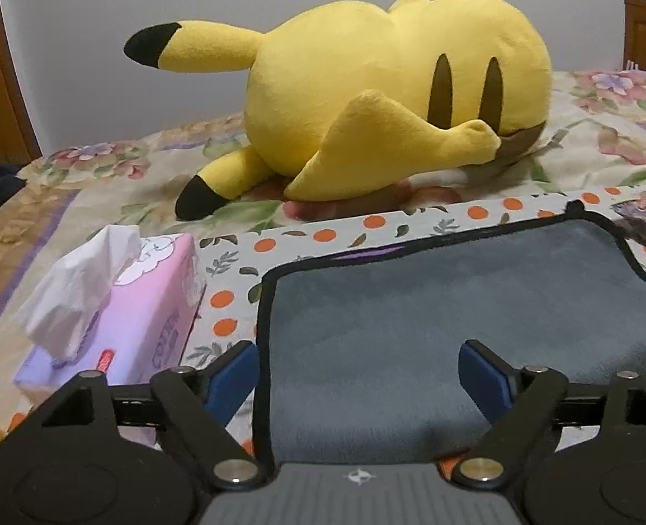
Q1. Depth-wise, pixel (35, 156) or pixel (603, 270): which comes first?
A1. Pixel (603, 270).

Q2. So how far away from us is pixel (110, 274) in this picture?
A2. 10.4 inches.

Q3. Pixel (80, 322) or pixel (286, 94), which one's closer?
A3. Pixel (80, 322).

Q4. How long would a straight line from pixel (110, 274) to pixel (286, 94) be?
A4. 10.5 inches.

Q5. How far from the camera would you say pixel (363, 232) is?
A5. 15.4 inches.

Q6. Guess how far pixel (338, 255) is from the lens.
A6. 14.1 inches.

